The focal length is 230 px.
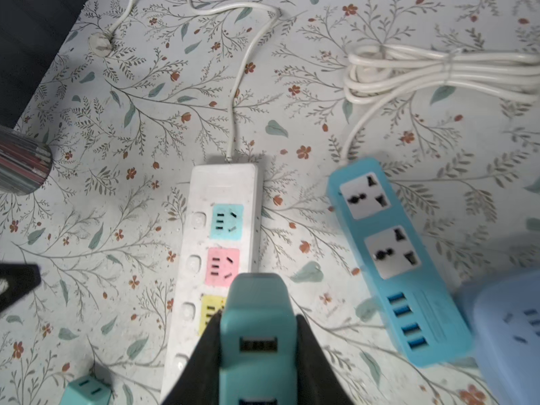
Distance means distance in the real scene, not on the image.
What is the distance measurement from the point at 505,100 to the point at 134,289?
0.442 m

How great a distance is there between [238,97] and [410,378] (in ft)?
1.083

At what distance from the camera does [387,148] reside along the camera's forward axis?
247 millimetres

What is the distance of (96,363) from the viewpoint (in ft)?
0.836

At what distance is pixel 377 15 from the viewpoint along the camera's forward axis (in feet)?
0.941

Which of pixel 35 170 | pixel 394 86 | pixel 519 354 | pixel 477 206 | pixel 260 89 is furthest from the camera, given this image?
pixel 35 170

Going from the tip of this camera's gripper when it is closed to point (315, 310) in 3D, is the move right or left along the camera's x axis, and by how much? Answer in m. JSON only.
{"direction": "right", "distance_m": 0.049}

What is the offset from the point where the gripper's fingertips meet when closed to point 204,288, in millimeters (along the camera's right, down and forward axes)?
(-59, 30, 124)

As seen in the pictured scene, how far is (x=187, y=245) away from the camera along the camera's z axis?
0.233 m

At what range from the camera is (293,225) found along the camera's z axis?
0.814 ft

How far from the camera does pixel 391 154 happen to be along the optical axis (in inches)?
9.65

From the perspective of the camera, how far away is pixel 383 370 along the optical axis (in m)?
0.205

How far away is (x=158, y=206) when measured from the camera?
286 millimetres

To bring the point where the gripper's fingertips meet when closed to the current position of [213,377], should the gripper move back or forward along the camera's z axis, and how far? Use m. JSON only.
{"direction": "back", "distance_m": 0.024}

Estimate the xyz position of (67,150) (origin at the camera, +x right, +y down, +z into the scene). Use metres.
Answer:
(-0.319, -0.078, 0.341)

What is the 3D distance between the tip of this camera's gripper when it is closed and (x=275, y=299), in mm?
21

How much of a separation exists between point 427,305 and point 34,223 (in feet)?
1.611

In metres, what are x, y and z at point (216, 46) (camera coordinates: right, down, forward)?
(-0.080, -0.217, 0.328)

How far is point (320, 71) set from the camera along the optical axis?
0.285m

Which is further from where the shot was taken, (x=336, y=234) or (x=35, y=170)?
(x=35, y=170)

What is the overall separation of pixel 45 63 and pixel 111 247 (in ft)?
1.360

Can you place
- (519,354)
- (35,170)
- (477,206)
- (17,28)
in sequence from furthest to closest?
(17,28)
(35,170)
(477,206)
(519,354)

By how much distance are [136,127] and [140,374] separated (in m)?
0.295

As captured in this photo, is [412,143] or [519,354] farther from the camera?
[412,143]

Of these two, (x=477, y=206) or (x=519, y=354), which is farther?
(x=477, y=206)

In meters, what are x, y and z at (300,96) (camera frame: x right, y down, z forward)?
(0.037, -0.124, 0.282)

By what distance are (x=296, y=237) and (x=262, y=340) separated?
0.172 metres
